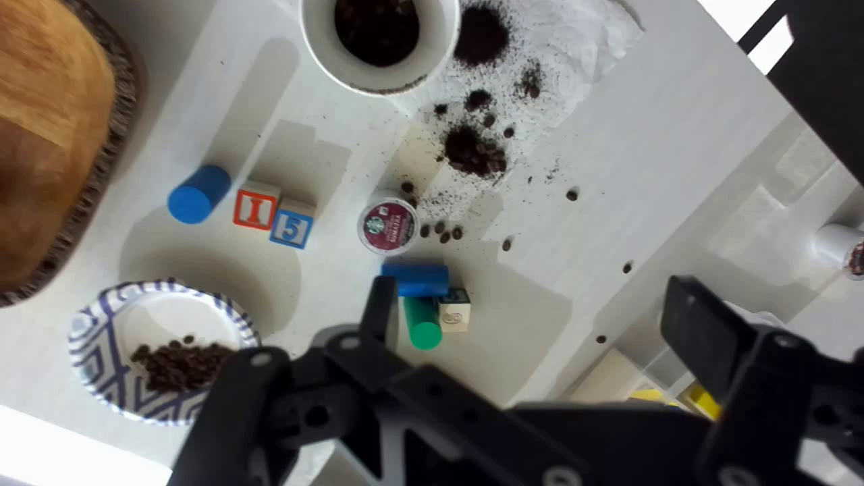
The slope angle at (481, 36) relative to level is 0°.
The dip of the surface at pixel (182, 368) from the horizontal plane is 11°.
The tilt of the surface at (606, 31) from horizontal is 1°.
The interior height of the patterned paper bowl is 3.8cm.
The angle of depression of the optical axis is 66°.
